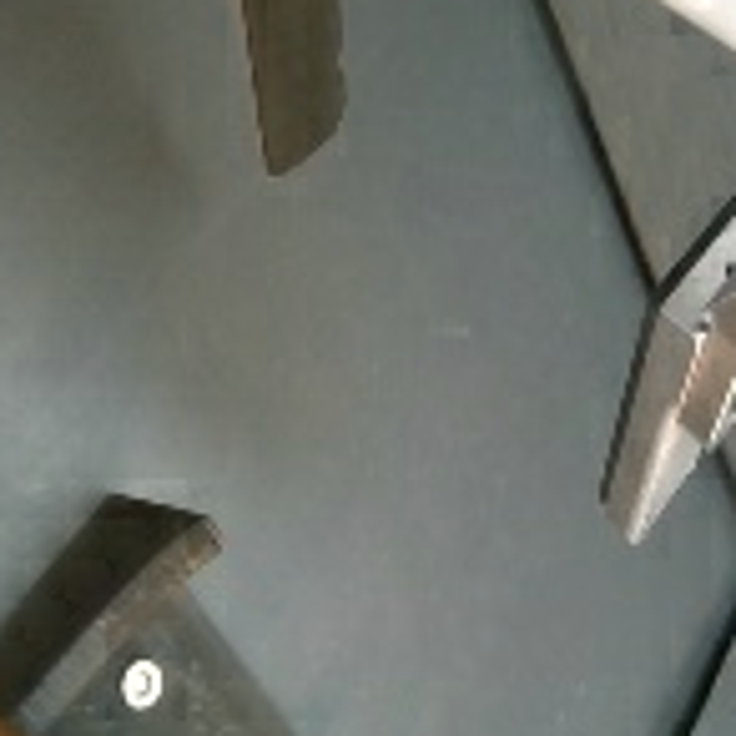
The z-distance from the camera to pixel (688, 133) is 12.2 in.
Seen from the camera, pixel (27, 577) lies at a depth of 8.1 in.
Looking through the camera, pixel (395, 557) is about 10.4 in away.
